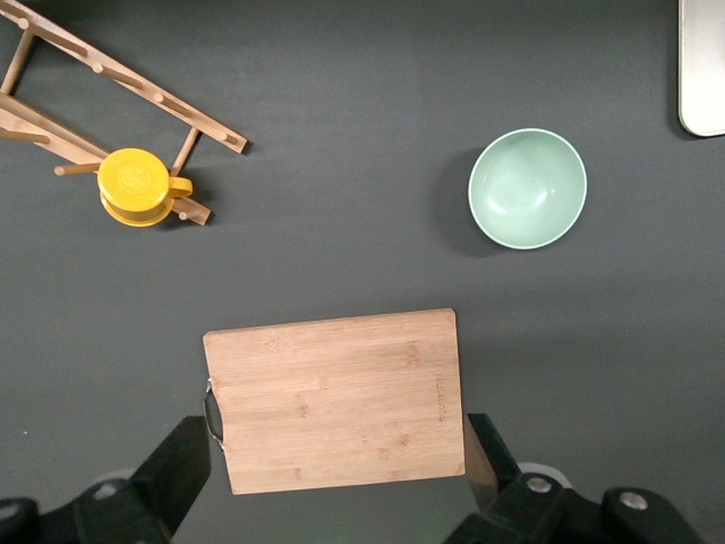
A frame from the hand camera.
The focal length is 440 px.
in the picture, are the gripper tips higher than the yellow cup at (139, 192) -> no
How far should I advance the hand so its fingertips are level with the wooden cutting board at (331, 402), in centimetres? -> 41.5
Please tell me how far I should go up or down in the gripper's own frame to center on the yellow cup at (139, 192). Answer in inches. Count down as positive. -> -4.9
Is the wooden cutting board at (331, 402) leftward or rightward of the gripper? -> left
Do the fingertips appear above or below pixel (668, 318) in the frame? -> below
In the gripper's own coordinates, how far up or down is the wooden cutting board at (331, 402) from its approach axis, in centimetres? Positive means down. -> 14.4
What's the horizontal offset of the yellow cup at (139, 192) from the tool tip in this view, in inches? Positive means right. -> -8.8
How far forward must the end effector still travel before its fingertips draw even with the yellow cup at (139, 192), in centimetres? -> 29.6
